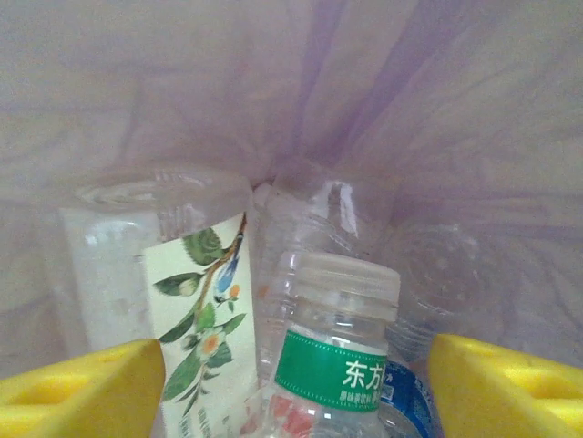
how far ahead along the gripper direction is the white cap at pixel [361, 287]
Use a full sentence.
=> Only counting the approach direction, the white cap at pixel [361, 287] is forward of the fingertip plane by 3.2 centimeters.
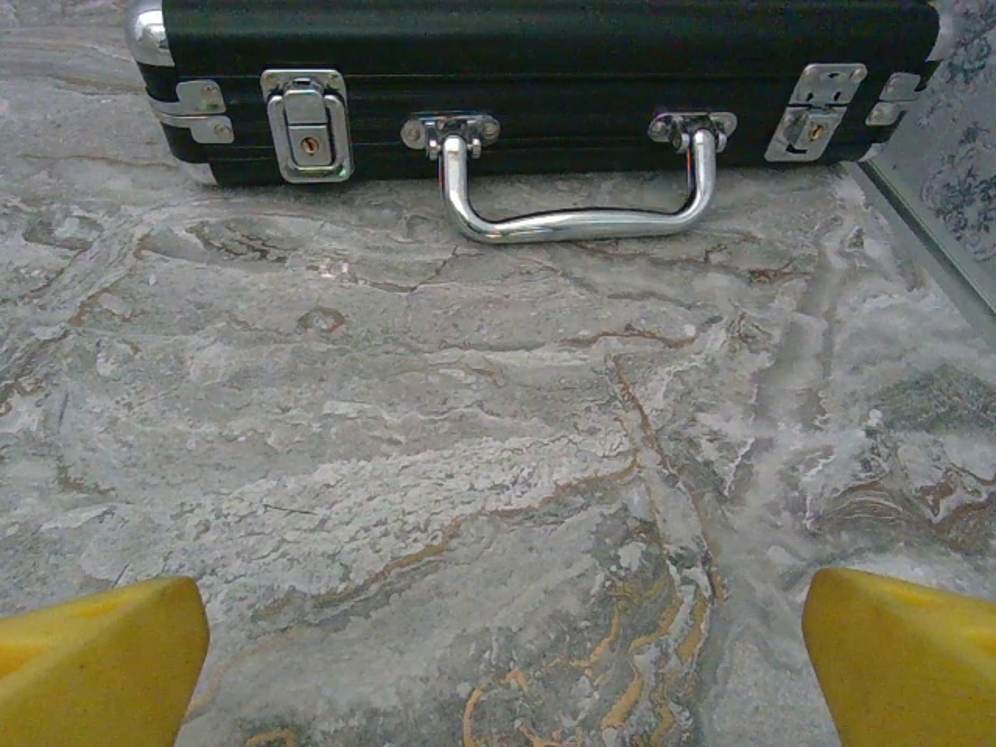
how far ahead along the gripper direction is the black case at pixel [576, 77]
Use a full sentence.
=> Only counting the approach direction, the black case at pixel [576, 77] is forward of the fingertip plane by 16.9 centimeters.
